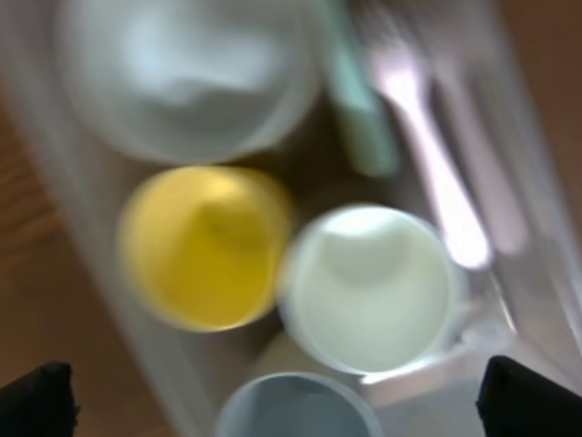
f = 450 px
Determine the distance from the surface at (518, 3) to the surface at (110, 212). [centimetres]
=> 27.8 centimetres
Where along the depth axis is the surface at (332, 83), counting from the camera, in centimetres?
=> 26.7 centimetres
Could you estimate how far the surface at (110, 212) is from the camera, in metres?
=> 0.303 metres
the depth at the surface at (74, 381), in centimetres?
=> 33.2 centimetres
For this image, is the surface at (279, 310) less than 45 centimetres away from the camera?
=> yes
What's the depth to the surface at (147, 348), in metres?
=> 0.318 metres
